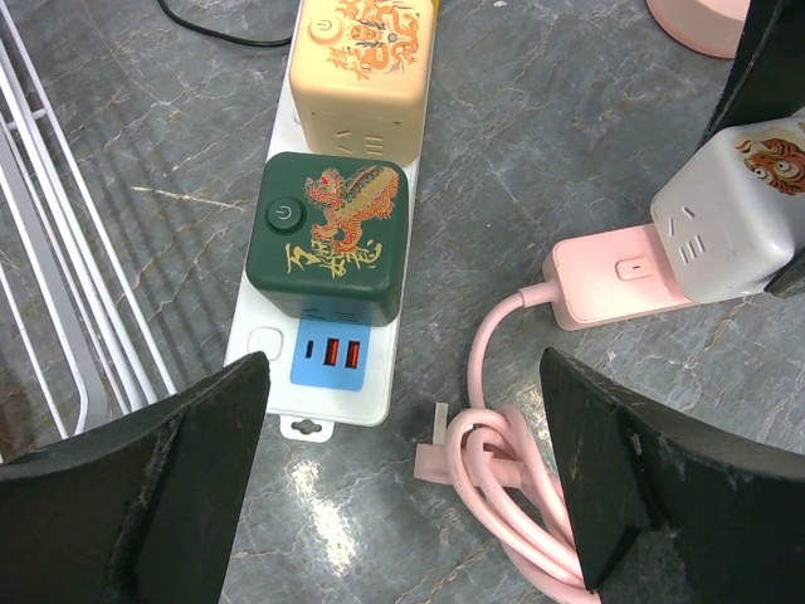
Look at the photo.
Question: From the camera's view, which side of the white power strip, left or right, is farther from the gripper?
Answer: Left.

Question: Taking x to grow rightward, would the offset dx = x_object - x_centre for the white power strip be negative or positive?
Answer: Negative.

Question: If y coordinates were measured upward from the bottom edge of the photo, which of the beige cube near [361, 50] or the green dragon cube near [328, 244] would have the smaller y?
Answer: The green dragon cube.

